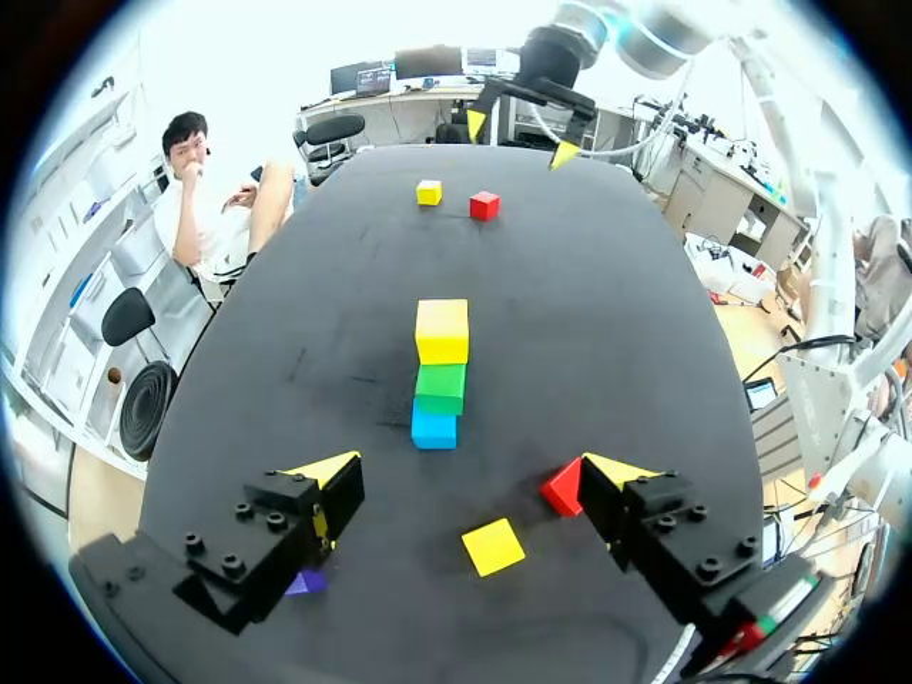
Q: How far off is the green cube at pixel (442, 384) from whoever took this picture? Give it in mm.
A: 189 mm
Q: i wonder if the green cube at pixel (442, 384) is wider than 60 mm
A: Nope
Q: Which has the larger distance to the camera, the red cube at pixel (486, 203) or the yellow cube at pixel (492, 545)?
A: The red cube
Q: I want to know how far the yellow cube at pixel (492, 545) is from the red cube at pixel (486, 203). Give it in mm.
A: 387 mm
